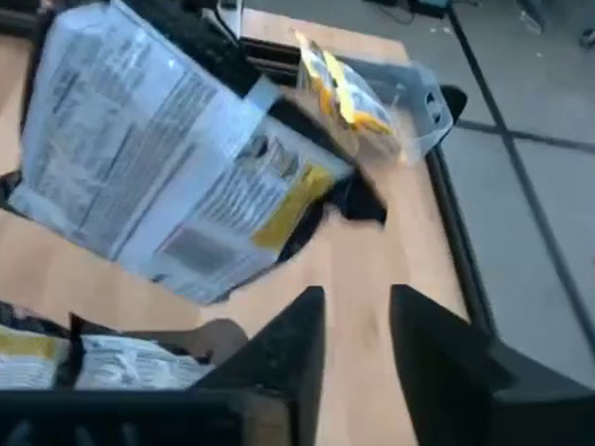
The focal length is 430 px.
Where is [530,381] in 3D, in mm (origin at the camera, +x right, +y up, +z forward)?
(32, -22, 58)

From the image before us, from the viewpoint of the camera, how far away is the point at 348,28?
2.414m

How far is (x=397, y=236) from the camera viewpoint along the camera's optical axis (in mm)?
528

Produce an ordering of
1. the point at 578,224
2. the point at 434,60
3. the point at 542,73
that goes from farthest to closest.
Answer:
the point at 542,73 > the point at 434,60 > the point at 578,224

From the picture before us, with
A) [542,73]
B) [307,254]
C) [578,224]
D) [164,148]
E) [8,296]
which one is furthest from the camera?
[542,73]

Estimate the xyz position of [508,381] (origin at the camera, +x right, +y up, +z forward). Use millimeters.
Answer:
(29, -22, 58)

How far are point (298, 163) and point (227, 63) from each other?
36 mm

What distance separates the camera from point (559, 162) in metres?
2.183

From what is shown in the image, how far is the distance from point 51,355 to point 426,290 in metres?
0.375

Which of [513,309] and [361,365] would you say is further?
[513,309]

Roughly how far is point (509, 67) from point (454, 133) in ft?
3.046

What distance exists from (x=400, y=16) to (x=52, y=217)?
2.900 metres

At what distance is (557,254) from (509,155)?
57.0cm

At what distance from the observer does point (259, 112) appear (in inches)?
5.01

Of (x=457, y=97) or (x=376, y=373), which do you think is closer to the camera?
(x=376, y=373)

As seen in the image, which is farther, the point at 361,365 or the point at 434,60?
the point at 434,60

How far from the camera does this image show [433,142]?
1.858 feet

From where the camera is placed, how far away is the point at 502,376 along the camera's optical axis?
0.195ft

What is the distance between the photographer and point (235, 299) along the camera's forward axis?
1.417ft

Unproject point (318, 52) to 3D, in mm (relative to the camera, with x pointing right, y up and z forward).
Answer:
(26, 210, 527)

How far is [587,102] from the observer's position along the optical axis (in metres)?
2.623

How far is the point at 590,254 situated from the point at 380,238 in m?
1.784

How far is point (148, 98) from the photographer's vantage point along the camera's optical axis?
0.400 ft
